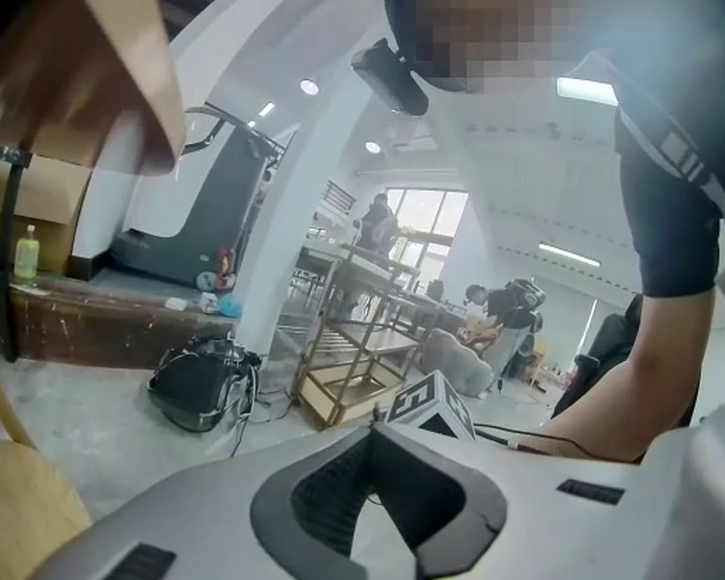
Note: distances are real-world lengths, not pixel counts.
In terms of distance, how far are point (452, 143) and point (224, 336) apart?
9.776ft

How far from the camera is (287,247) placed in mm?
1064

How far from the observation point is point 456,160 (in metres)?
2.496

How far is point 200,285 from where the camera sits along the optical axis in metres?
1.119

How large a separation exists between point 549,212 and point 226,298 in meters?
4.218

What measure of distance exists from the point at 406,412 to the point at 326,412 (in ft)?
2.842

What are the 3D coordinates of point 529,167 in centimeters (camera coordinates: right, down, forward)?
(209.5, -164.3, 214.4)

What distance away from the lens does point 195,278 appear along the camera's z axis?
3.586 ft

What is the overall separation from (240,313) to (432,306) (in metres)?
1.713

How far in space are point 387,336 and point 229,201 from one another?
4.000 feet

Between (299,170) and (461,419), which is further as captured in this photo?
(299,170)

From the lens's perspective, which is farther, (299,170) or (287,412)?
(299,170)

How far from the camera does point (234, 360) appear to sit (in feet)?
2.295

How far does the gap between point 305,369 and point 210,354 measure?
44.2 cm

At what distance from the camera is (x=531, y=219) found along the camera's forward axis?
3133 millimetres

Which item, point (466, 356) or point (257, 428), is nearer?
point (257, 428)

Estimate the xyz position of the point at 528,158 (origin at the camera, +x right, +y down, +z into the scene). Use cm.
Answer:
(198.5, -167.7, 203.0)

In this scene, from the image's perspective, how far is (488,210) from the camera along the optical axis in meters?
3.547

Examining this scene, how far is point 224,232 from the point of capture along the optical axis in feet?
3.807

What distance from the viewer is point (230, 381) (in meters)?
0.591

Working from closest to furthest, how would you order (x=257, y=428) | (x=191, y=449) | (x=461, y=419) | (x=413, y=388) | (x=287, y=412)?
(x=461, y=419) < (x=413, y=388) < (x=191, y=449) < (x=257, y=428) < (x=287, y=412)

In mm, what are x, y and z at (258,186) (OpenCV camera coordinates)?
(-664, -674, 1262)

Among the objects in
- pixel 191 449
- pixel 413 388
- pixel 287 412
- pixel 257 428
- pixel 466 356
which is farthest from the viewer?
pixel 466 356
